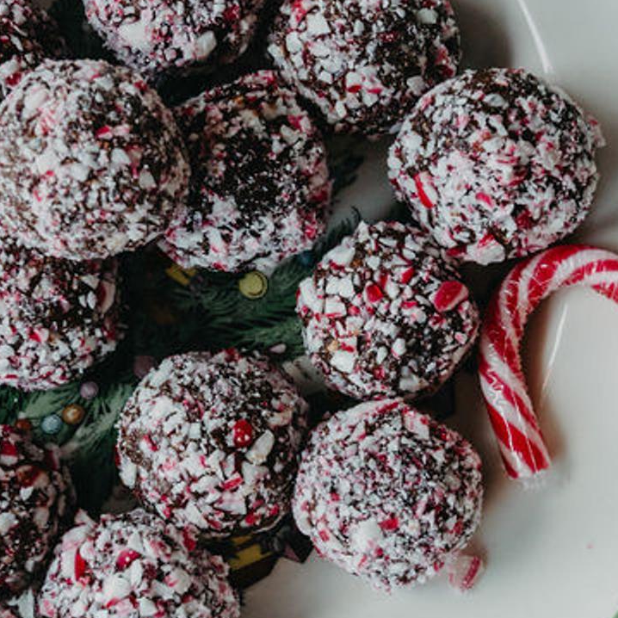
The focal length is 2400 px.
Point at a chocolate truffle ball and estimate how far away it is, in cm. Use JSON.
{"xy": [497, 164], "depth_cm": 41.9}
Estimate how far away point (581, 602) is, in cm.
44.5
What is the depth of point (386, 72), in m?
0.432
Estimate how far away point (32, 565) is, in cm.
44.2
